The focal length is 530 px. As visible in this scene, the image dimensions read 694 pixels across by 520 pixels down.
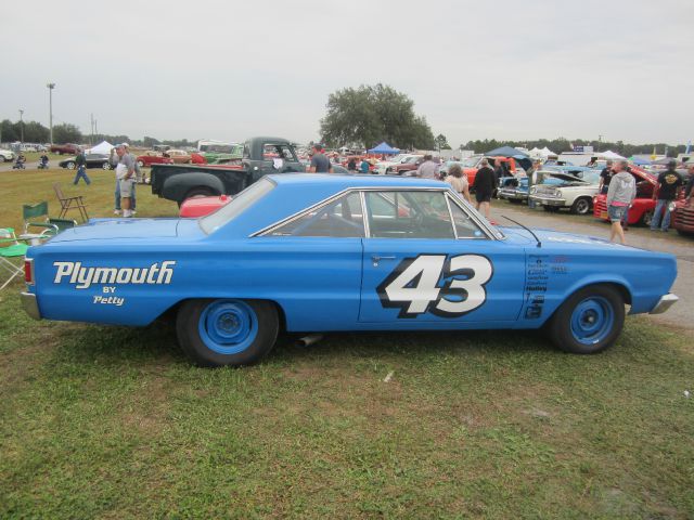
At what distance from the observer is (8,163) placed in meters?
42.7

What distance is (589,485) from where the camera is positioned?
2863 millimetres

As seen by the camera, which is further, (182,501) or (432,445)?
(432,445)

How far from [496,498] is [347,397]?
1274 mm

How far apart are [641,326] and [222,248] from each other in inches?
173

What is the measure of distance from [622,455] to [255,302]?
259cm

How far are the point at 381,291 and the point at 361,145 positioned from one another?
6102 cm

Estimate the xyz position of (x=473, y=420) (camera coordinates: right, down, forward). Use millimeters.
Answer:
(816, 1040, 3443)

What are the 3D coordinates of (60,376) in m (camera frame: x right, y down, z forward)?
(-2.05, 0.83, 3.80)

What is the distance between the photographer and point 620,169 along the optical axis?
31.6 feet

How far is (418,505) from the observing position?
2.63 meters

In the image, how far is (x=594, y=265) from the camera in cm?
444

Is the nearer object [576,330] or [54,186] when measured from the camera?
[576,330]

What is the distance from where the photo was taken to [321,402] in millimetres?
3609

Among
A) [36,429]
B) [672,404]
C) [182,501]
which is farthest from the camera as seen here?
[672,404]

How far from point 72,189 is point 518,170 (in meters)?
19.0

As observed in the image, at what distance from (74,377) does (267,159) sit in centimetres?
960

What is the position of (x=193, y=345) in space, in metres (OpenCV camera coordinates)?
(-1.13, 0.63, 3.92)

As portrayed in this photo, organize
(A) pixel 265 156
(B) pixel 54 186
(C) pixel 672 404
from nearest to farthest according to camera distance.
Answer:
(C) pixel 672 404 < (B) pixel 54 186 < (A) pixel 265 156

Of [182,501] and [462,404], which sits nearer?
[182,501]

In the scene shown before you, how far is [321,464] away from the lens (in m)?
2.92

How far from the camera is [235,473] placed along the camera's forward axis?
110 inches

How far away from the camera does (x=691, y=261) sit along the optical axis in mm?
9742
